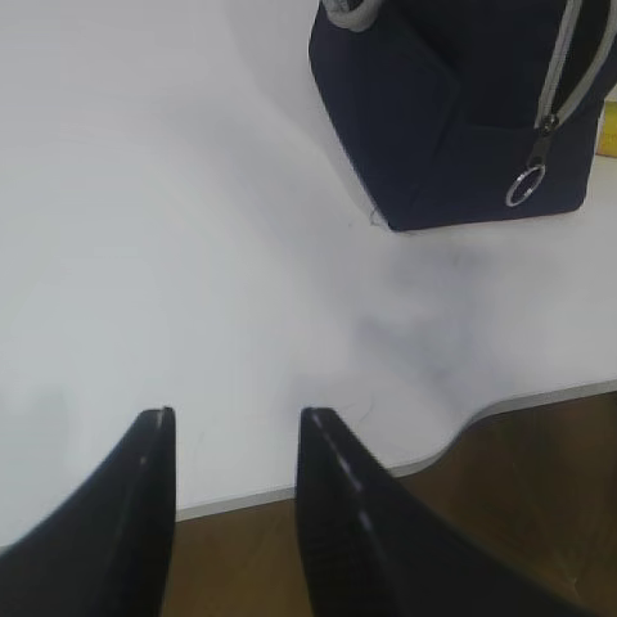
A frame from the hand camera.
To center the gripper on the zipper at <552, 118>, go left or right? Looks like right.
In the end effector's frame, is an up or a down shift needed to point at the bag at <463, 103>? Move up.
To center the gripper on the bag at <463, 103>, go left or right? Looks like right.
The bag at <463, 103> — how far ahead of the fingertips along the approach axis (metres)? The bag at <463, 103>: 0.290 metres.
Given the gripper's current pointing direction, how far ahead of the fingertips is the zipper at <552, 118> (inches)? 11.8 inches from the fingertips.
